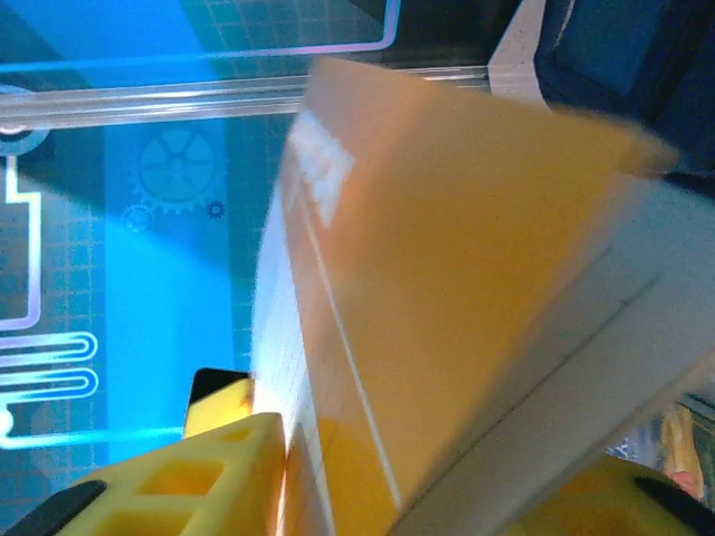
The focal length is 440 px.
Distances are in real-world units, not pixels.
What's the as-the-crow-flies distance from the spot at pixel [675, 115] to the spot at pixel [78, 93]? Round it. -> about 76 cm
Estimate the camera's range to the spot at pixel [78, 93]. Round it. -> about 66 cm
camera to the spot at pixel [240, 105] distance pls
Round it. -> about 68 cm
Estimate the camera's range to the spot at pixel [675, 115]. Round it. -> about 20 cm
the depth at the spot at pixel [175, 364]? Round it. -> about 65 cm
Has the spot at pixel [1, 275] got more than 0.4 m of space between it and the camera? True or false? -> true
